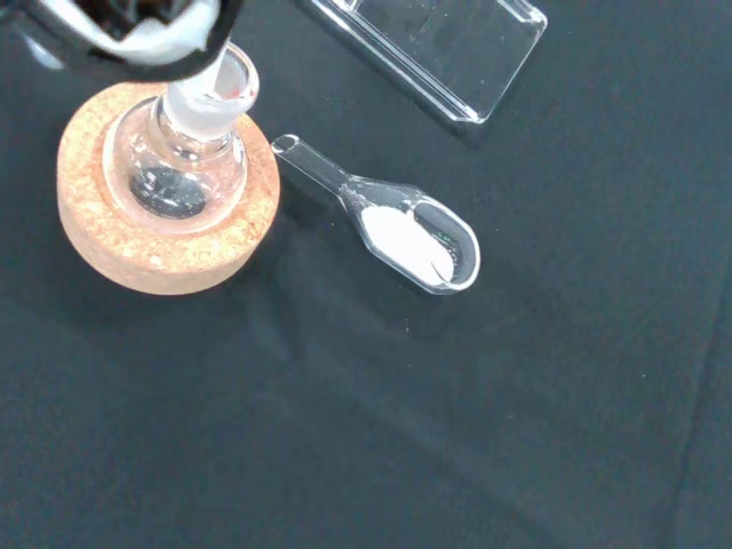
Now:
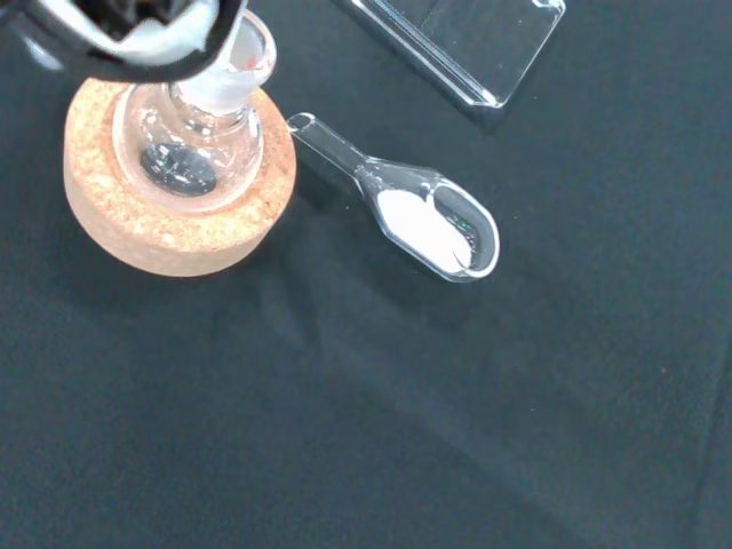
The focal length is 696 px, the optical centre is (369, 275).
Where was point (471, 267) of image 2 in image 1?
[453, 279]
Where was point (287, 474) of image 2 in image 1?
[273, 483]
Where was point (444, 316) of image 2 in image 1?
[426, 328]
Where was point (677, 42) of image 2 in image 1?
[660, 53]
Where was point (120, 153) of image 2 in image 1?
[110, 180]
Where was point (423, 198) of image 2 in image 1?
[405, 214]
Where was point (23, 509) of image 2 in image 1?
[21, 520]
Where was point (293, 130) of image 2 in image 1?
[278, 152]
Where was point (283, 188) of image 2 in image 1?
[267, 209]
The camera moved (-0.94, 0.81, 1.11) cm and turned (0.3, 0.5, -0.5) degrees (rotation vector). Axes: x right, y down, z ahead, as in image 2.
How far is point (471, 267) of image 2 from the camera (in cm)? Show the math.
Same point in image 1: (453, 279)
Lens distortion: small
Without the rotation = (453, 279) rotated by (-0.3, -0.5, 0.5) degrees = (447, 283)
Disparity in x = 447 - 471 = -24 px
Pixels from centre = 447 - 369 = 78 px
Depth = (focal length * move right - pixels from centre * move ahead) / disparity = (696 * (-0.94) - 78 * 1.11) / (-24) = (-654.24 - 86.58) / (-24) = -740.82 / (-24) = 30.9 cm
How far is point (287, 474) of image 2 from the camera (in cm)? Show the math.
Same point in image 1: (273, 483)
Lens distortion: small
Without the rotation = (273, 483) rotated by (-0.3, -0.5, 0.5) degrees = (265, 486)
Disparity in x = 265 - 287 = -22 px
Pixels from centre = 265 - 369 = -104 px
Depth = (focal length * move right - pixels from centre * move ahead) / disparity = (696 * (-0.94) - (-104) * 1.11) / (-22) = (-654.24 - (-115.44)) / (-22) = -538.8 / (-22) = 24.5 cm
